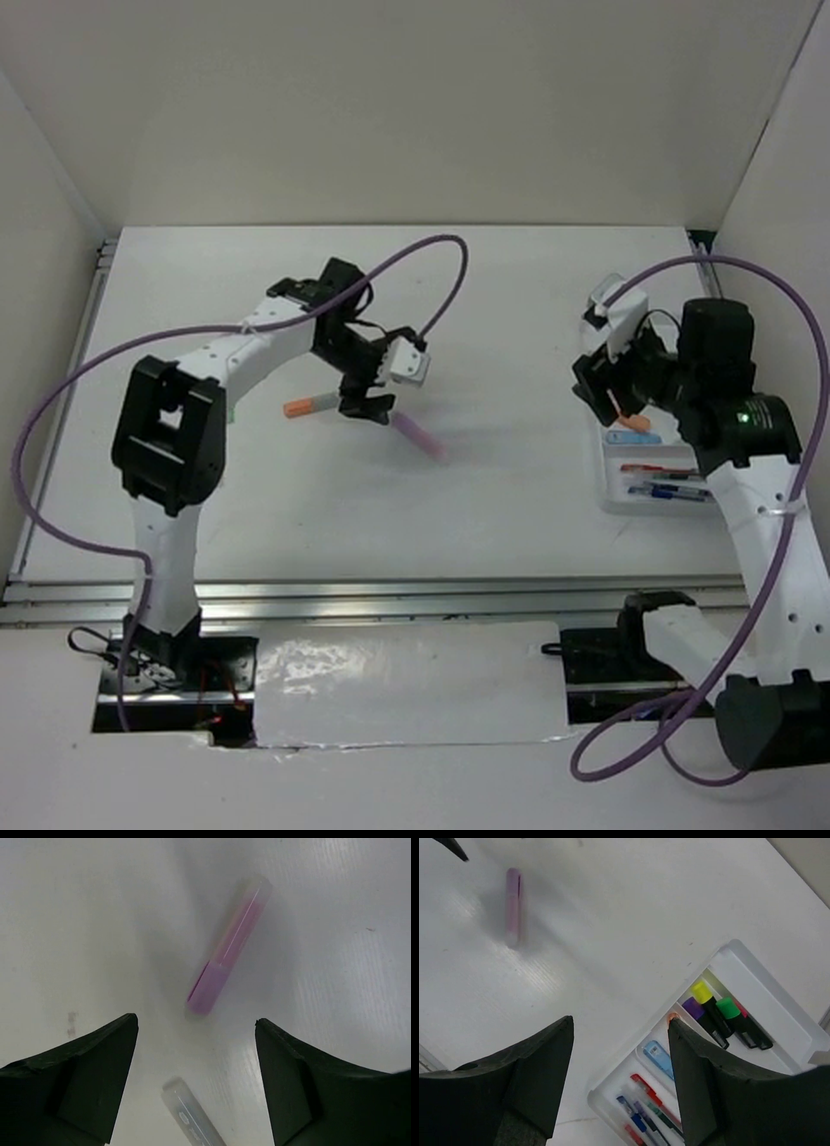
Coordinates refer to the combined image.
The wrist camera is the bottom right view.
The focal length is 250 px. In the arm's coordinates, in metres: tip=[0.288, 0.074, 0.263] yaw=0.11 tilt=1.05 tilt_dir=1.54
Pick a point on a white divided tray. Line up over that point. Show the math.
White divided tray: pixel (637, 1048)
Going straight down, the gripper lands at: (590, 1027)
Error right in the picture ≈ 0.073 m
Error up in the picture ≈ -0.031 m
Picture right, in the arm's axes = (cos(yaw), sin(yaw)) = (cos(0.11), sin(0.11)) = (0.994, 0.110)
Picture up, in the arm's axes = (-sin(yaw), cos(yaw)) = (-0.110, 0.994)
Move = error right · picture right + error up · picture up = 0.073 · (0.994, 0.110) + (-0.031) · (-0.110, 0.994) = (0.076, -0.023) m
Goal = tip + move = (0.288, 0.074) + (0.076, -0.023) = (0.364, 0.051) m
Length of the move = √(0.076² + (-0.023)²) = 0.079 m
Lined up before moving (within 0.02 m)? 0.079 ≥ 0.02, so no
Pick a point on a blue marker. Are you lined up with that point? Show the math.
Blue marker: pixel (658, 1057)
Going straight down, the gripper lands at: (590, 1027)
Error right in the picture ≈ 0.102 m
Error up in the picture ≈ -0.043 m
Picture right, in the arm's axes = (cos(yaw), sin(yaw)) = (cos(0.11), sin(0.11)) = (0.994, 0.110)
Picture up, in the arm's axes = (-sin(yaw), cos(yaw)) = (-0.110, 0.994)
Move = error right · picture right + error up · picture up = 0.102 · (0.994, 0.110) + (-0.043) · (-0.110, 0.994) = (0.106, -0.032) m
Goal = tip + move = (0.288, 0.074) + (0.106, -0.032) = (0.394, 0.042) m
Length of the move = √(0.106² + (-0.032)²) = 0.111 m
Lined up (within 0.02 m)? 0.111 ≥ 0.02, so no
